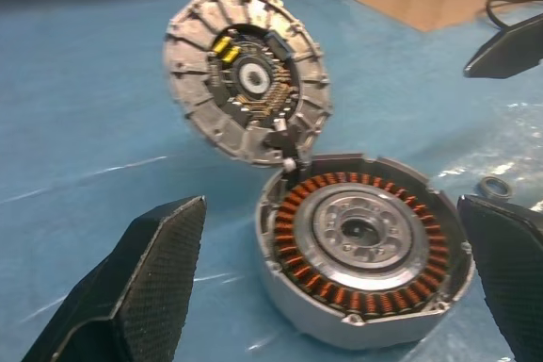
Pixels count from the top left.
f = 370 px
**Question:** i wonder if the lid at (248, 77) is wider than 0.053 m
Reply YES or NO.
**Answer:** YES

